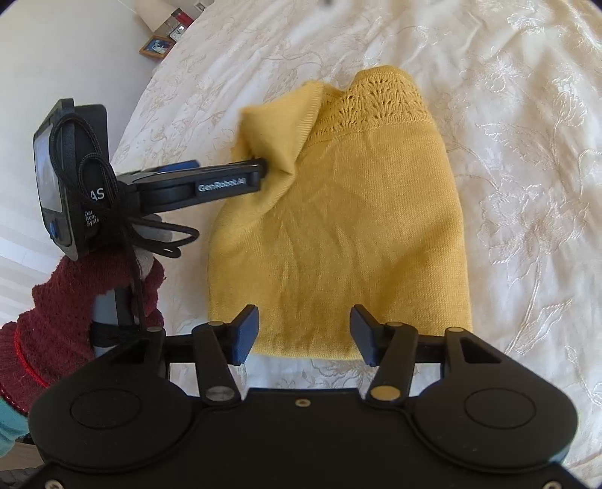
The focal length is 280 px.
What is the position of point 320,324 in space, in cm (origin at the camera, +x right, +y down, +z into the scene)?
(1.2, 5.5, 19.2)

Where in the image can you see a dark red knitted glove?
(57, 320)

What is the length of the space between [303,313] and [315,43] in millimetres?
358

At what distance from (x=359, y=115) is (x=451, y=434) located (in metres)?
0.219

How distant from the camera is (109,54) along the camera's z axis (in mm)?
1046

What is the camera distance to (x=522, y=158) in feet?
0.495

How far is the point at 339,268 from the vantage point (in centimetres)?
19.5

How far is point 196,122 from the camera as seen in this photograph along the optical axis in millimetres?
413

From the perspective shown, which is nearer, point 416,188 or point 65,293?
point 65,293

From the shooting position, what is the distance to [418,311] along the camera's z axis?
0.485 feet

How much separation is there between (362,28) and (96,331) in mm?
430

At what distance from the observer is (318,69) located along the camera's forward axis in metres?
0.295

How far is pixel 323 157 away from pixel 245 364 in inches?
7.38

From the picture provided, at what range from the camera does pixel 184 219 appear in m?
0.332

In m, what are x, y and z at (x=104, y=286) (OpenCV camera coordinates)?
(-0.120, 0.025, 0.137)

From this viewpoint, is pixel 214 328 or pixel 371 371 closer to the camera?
pixel 214 328

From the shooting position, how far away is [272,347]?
207 millimetres

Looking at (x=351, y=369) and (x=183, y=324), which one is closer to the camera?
(x=351, y=369)
